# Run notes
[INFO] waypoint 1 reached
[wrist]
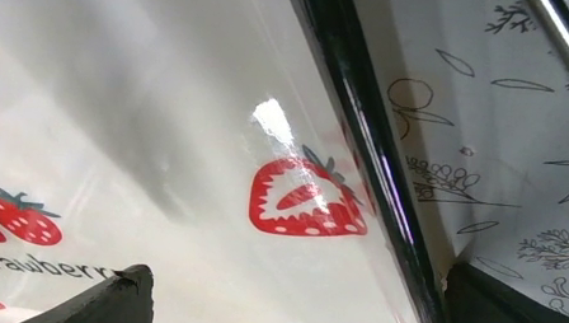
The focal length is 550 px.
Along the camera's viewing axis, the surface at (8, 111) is 15.1 centimeters out.
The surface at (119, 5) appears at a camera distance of 10.8 centimeters.
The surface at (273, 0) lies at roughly 9.6 centimeters from the camera.
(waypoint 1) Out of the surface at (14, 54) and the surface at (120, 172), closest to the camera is the surface at (14, 54).
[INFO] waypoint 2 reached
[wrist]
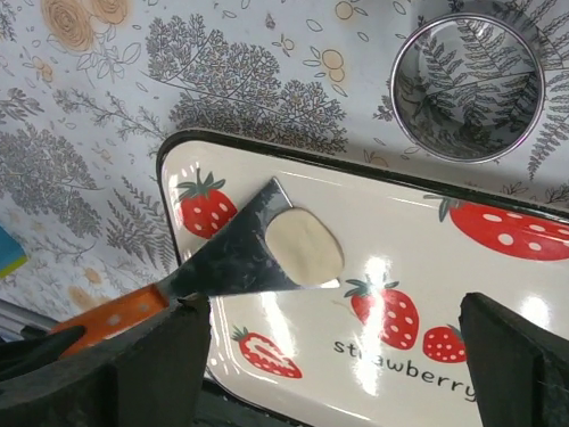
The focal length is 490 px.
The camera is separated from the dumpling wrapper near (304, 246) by 32.2 centimeters.
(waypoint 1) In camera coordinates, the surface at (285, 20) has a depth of 9.8 centimeters.
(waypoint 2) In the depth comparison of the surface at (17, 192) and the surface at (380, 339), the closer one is the surface at (380, 339).
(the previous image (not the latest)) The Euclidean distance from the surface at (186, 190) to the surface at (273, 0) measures 7.2 centimeters.
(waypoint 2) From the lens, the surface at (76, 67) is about 34.2 centimeters away.
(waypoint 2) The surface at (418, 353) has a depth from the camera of 32.5 centimeters.
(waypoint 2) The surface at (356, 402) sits 39.1 centimeters from the camera.
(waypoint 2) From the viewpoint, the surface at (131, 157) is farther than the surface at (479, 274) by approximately 9.8 centimeters.
